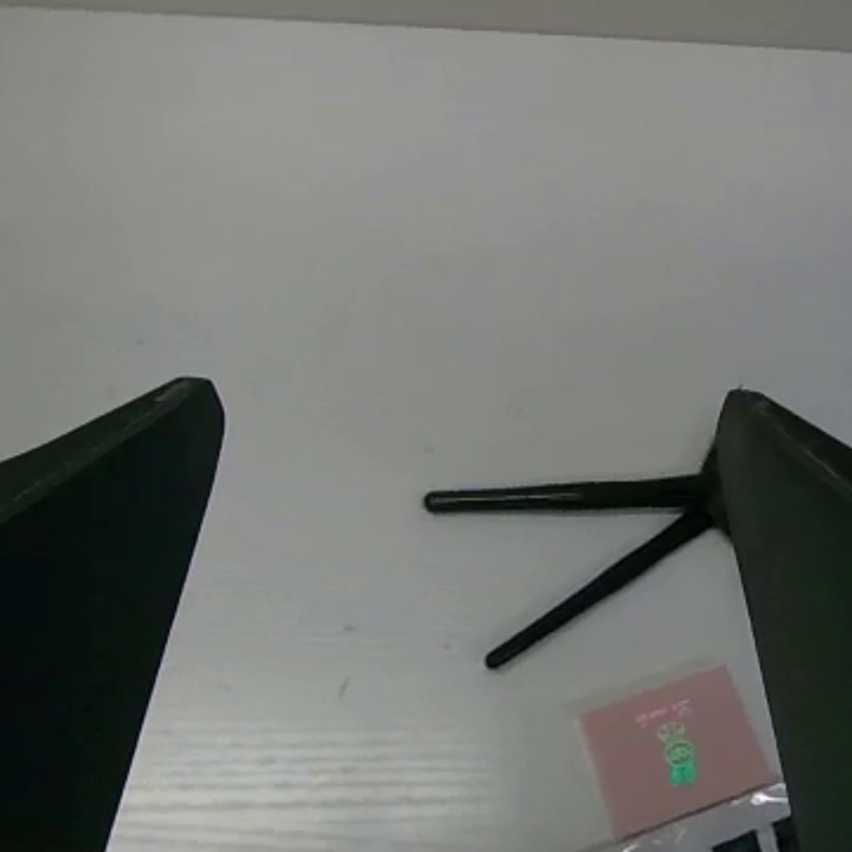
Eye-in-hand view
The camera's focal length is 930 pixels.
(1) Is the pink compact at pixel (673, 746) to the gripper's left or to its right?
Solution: right
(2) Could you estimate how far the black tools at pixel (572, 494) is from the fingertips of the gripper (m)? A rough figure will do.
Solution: 0.33
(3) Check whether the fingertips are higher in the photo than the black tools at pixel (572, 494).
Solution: yes
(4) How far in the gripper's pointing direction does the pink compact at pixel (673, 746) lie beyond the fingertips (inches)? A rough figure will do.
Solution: 1
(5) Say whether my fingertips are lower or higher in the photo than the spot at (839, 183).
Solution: lower
